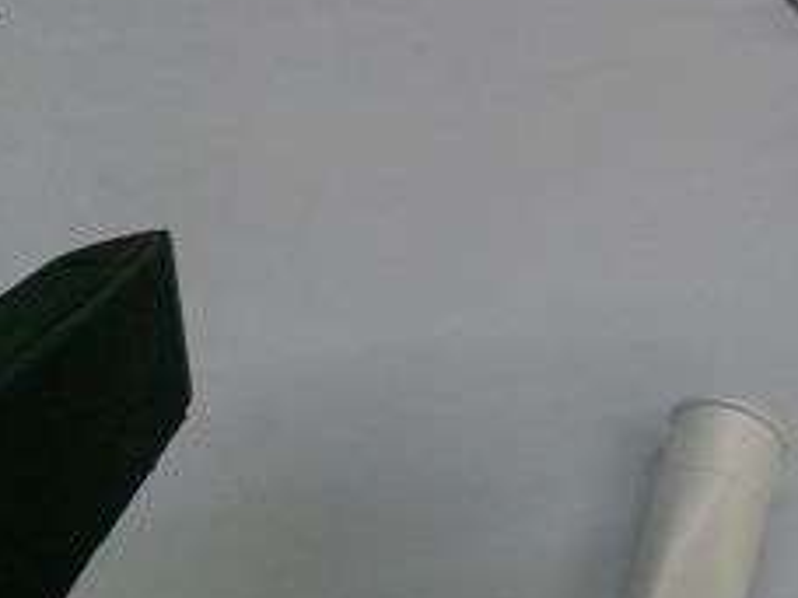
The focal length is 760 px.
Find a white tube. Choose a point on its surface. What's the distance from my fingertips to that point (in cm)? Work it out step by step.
Where the fingertips would meet: at (572, 265), depth ≈ 11.2 cm
White tube: at (698, 550), depth ≈ 15.0 cm
Ahead = object depth − fingertip depth = 15.0 − 11.2 = 3.8 cm
Right of the fingertips ≈ 2.9 cm
Down from the fingertips ≈ 5.7 cm
Straight-line distance = √(ahead² + right² + down²) = √(3.8² + 2.9² + 5.7²) = 7.4 cm
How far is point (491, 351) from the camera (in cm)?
19.9
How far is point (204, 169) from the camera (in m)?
0.22
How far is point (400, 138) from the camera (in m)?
0.24
